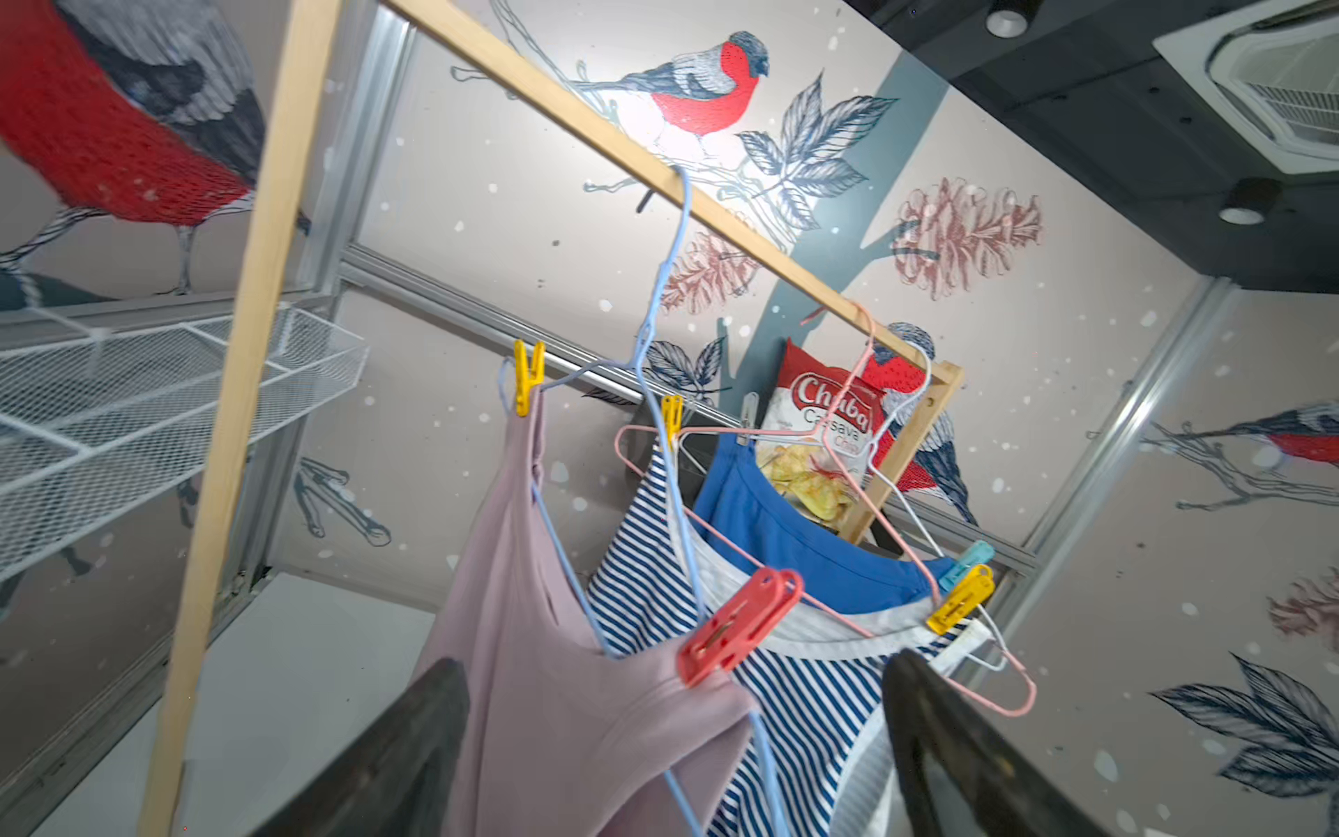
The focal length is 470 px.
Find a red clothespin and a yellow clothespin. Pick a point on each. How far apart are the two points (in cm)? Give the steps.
Red clothespin: pixel (764, 600), depth ≈ 16.7 cm
Yellow clothespin: pixel (973, 588), depth ≈ 34.3 cm
Gap in the image plane ≈ 19.9 cm
Depth gap = 34.3 - 16.7 = 17.6 cm
Distance = √(gap in the image plane² + depth gap²) = √(19.9² + 17.6²) = 26.6 cm
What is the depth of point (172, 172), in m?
0.346
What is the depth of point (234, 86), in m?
0.369
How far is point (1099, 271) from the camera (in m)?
0.746
